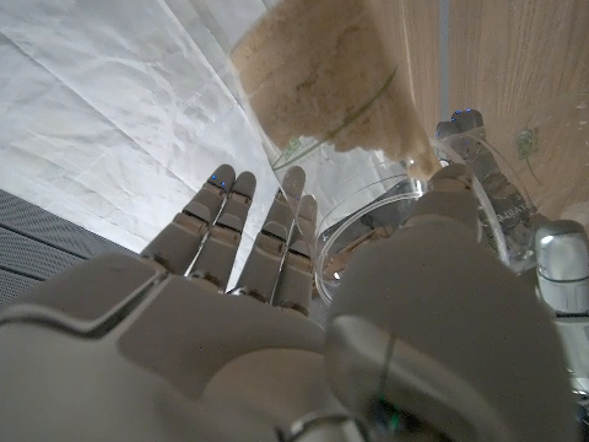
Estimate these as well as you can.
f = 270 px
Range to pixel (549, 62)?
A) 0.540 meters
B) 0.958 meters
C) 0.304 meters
C)
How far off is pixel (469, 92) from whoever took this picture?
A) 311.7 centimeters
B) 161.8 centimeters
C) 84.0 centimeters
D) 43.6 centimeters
D)
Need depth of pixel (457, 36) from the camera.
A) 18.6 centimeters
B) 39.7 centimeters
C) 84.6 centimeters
B)
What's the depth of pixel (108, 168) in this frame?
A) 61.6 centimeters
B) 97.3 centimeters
A)
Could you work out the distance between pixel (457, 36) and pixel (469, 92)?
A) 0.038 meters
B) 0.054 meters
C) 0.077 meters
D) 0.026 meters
C)
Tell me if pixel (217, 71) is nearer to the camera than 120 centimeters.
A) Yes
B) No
A)
